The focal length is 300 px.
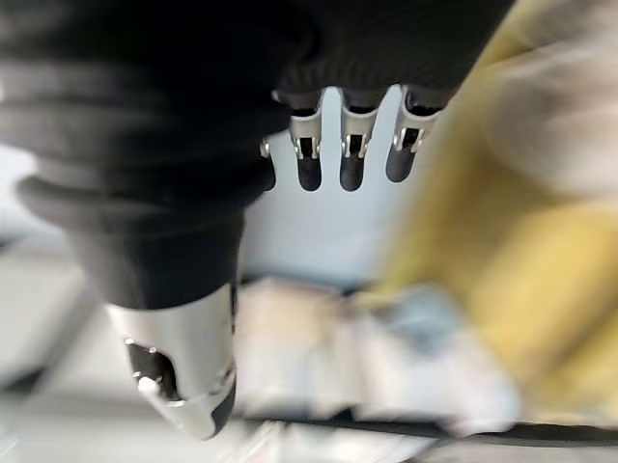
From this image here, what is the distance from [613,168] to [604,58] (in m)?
0.107

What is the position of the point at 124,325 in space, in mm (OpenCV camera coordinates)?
(-34, 16, 62)

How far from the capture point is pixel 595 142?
0.290 metres

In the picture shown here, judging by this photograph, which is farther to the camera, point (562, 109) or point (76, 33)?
point (562, 109)

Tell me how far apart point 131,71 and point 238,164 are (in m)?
0.021

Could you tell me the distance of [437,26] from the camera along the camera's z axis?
0.184 feet

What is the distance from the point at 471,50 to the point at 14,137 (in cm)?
8.5

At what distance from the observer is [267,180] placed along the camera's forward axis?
64 mm

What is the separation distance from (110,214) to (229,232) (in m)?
0.021

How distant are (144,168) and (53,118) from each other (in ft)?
0.043

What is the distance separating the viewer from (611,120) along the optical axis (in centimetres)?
27.8

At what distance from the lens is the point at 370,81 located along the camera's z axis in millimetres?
68

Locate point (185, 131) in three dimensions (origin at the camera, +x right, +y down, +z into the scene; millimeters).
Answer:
(-16, -17, 46)

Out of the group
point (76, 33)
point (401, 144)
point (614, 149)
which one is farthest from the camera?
point (614, 149)

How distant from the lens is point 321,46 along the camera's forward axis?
54mm

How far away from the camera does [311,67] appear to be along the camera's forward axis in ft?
0.191

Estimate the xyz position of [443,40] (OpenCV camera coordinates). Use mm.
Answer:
(29, -40, 60)

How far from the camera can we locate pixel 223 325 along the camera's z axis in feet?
0.231

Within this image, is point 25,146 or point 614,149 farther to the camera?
point 614,149

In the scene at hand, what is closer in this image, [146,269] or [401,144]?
[146,269]

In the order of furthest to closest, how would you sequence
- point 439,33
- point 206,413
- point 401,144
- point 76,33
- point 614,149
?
point 614,149
point 401,144
point 206,413
point 439,33
point 76,33

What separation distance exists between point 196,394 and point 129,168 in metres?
0.054

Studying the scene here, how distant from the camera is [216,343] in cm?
7.0
